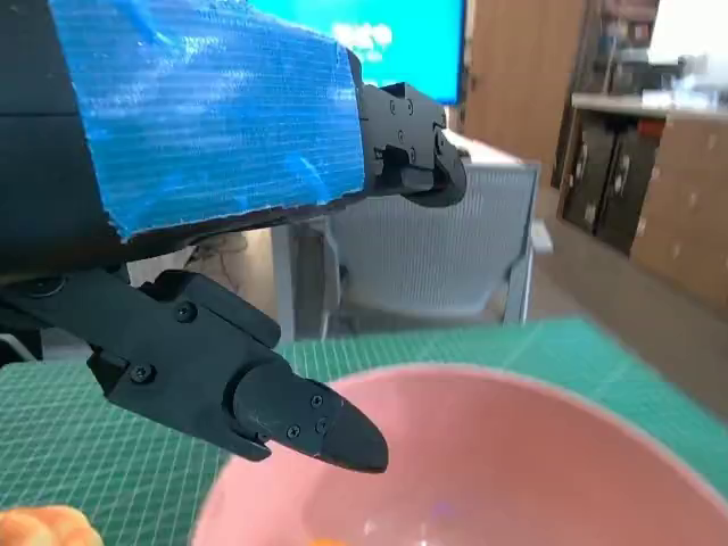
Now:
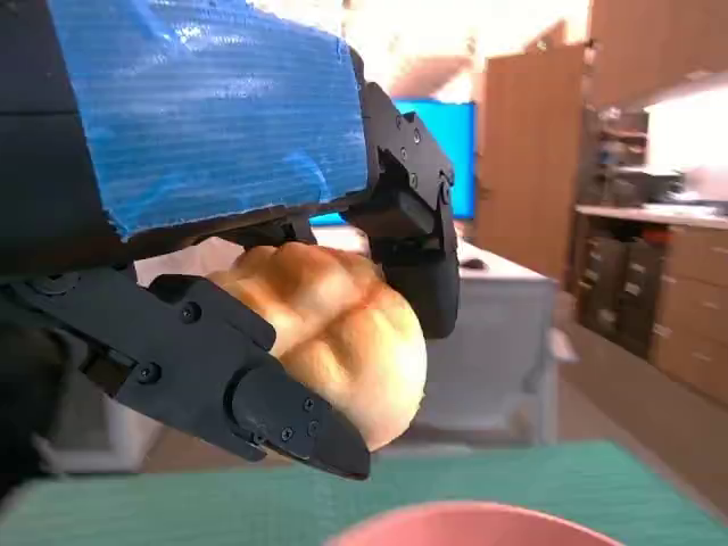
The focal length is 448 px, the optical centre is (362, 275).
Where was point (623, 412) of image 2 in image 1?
[595, 302]
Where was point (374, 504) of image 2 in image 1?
[351, 375]
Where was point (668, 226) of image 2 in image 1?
[658, 120]
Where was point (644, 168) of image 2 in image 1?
[646, 56]
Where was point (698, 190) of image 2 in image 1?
[697, 75]
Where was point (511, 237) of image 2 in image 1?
[500, 130]
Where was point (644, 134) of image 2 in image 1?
[652, 16]
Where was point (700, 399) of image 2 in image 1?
[667, 290]
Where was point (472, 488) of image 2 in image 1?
[445, 360]
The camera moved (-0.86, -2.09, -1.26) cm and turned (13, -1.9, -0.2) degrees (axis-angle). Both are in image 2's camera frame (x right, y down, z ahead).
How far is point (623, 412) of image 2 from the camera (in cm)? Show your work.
Same point in image 1: (595, 302)
Lens distortion: small
With the camera's turn undone = (595, 302) rotated by (-13, 1.9, 0.2) degrees = (624, 410)
Disparity in y = 410 - 412 = -2 px, too small to triangulate
Estimated depth: about 199.5 cm
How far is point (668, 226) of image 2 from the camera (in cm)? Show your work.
Same point in image 1: (658, 120)
Lens distortion: small
With the camera's turn undone = (658, 120) rotated by (-13, 1.9, 0.2) degrees = (665, 226)
Disparity in x = 665 - 668 = -3 px, too small to triangulate
Estimated depth: about 244.1 cm
